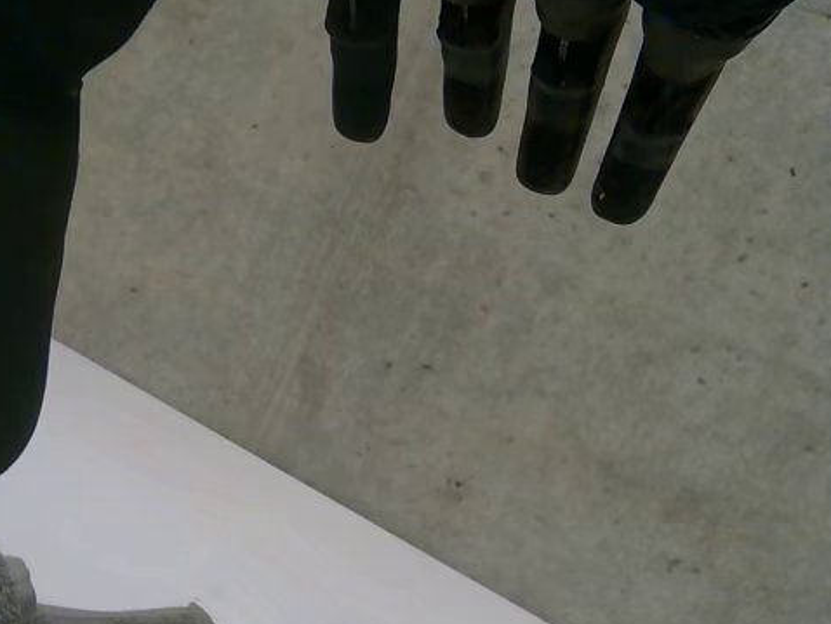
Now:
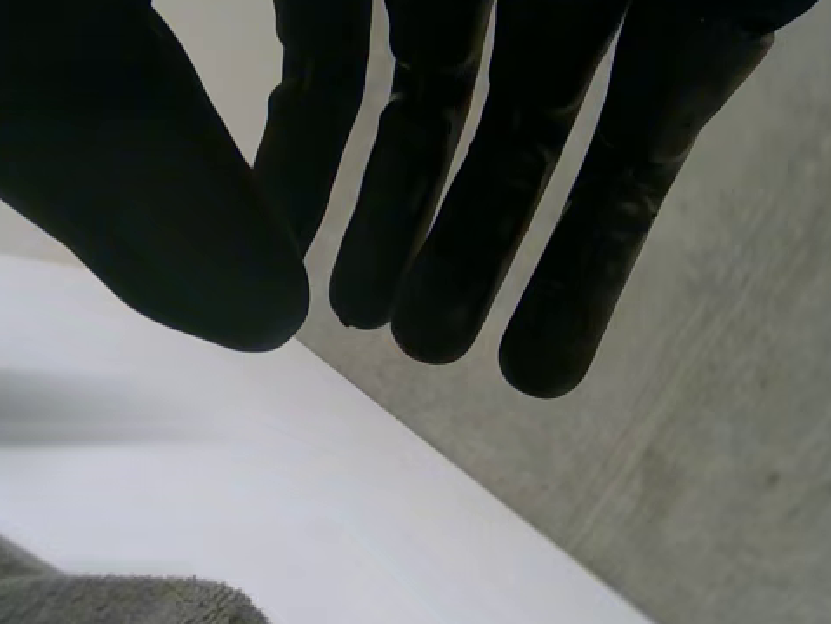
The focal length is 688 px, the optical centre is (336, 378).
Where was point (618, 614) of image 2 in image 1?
[291, 490]
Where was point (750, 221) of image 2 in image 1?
[354, 167]
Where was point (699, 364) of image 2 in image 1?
[331, 283]
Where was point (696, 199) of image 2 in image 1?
[315, 149]
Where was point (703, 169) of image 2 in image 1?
[318, 125]
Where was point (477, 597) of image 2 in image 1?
[169, 493]
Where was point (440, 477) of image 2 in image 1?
[136, 406]
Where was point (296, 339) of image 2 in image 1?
out of view
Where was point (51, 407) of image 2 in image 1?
out of view
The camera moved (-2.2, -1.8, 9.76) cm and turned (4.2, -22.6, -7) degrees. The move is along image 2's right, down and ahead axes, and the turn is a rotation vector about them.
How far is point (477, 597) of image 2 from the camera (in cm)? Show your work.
Match in image 1: (169, 493)
Lens distortion: small
Corrected for the turn = (169, 493) rotated by (-4.2, 22.6, 7) degrees = (428, 539)
Disparity in y = 539 - 597 = -58 px
Pixels from centre = 539 - 378 = 161 px
Depth = (focal length · move down - pixels from centre · move ahead) / disparity = (688 · (-1.8) - 161 · 9.76) / (-58) = (-1238.4 - 1571.36) / (-58) = -2809.76 / (-58) = 48.4 cm
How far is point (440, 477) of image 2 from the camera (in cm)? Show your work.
Match in image 1: (136, 406)
Lens distortion: small
Corrected for the turn = (136, 406) rotated by (-4.2, 22.6, 7) degrees = (407, 448)
Disparity in x = 407 - 440 = -33 px
Pixels from centre = 407 - 336 = 71 px
Depth = (focal length · move right - pixels from centre · move ahead) / disparity = (688 · (-2.2) - 71 · 9.76) / (-33) = (-1513.6 - 692.96) / (-33) = -2206.56 / (-33) = 66.9 cm
